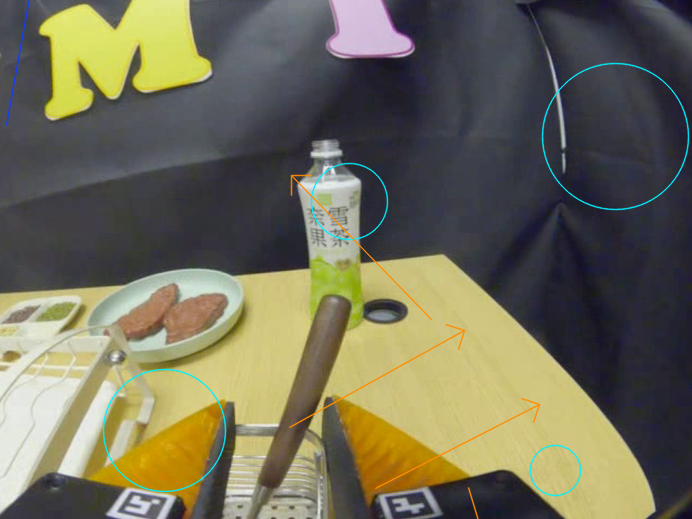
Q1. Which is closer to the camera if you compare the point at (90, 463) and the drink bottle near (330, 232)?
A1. the point at (90, 463)

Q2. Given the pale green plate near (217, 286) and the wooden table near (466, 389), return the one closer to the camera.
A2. the wooden table

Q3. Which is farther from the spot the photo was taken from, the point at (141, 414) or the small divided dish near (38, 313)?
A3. the small divided dish near (38, 313)

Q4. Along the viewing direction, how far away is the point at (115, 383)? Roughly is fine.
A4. 10 inches

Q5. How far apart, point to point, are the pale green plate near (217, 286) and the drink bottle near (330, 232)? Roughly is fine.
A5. 9 inches

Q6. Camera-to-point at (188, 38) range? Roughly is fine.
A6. 18 inches

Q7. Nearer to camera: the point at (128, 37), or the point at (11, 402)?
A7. the point at (11, 402)

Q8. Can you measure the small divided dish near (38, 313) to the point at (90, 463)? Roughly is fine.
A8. 14 inches

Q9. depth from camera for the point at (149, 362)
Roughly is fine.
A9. 11 inches

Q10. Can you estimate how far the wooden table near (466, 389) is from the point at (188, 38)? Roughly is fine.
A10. 28 inches

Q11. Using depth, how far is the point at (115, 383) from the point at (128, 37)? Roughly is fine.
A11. 26 inches

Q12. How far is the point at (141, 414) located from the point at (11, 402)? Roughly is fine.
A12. 6 inches

